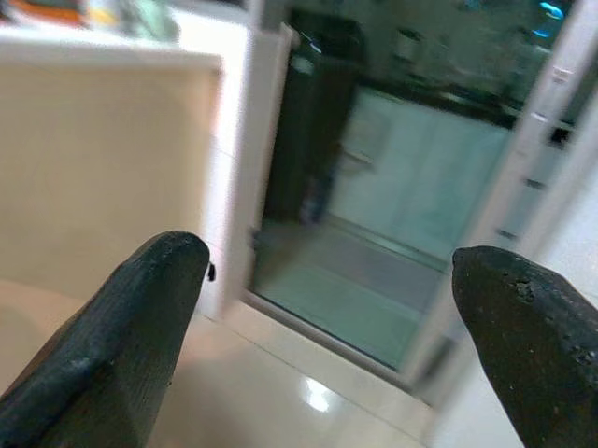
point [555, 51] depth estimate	791 mm
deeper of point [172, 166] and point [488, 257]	point [172, 166]
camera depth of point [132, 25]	836 mm
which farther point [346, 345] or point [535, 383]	point [346, 345]
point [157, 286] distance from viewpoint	73 mm
